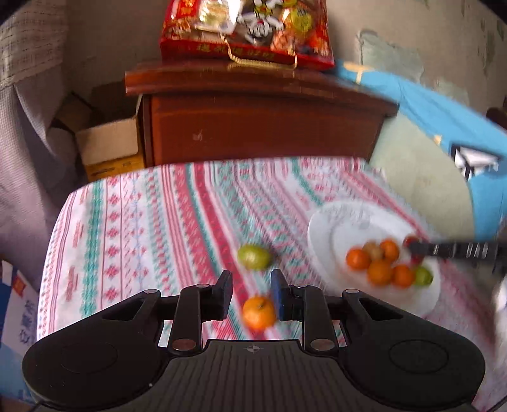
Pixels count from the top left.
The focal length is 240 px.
**To pick up the green fruit at 252,256, how wide is it across? Reply in plain English.**
The true width of the green fruit at 252,256 is 2.5 cm.

**Looking at this photo, is the cardboard box at 111,146 or the small orange at 358,259 farther from where the picture was taken? Reply in plain English.**
Between the small orange at 358,259 and the cardboard box at 111,146, the one that lies farther from the camera is the cardboard box.

**What's farther from the viewpoint: the green fruit at 252,256 or the blue cloth at 437,115? Reply in plain English.**
Depth comparison of the green fruit at 252,256 and the blue cloth at 437,115: the farther is the blue cloth.

